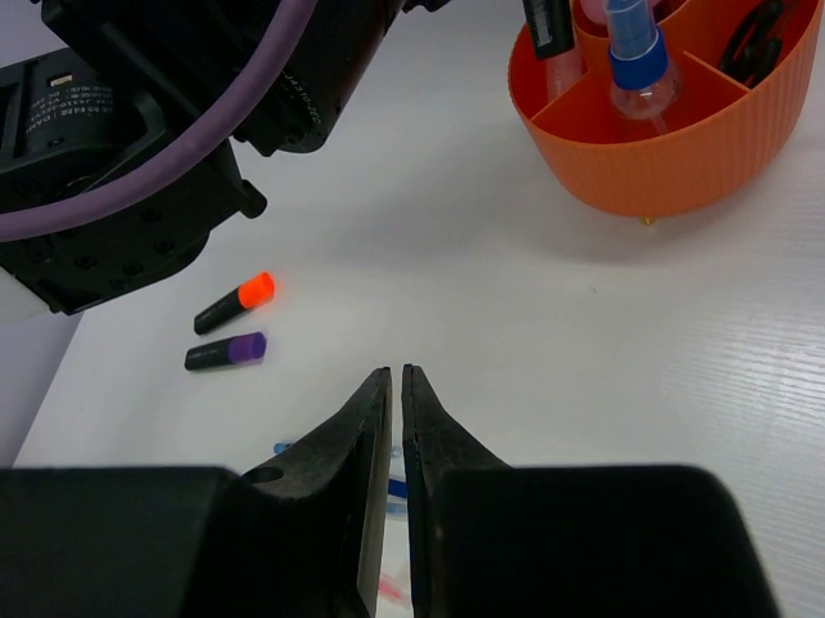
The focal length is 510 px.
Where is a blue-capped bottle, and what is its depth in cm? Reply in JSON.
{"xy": [646, 89], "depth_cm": 23.7}
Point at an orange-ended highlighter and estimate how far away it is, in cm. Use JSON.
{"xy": [250, 295], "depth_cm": 48.5}
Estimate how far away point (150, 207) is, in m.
0.159
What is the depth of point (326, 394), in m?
0.410
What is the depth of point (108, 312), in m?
0.656
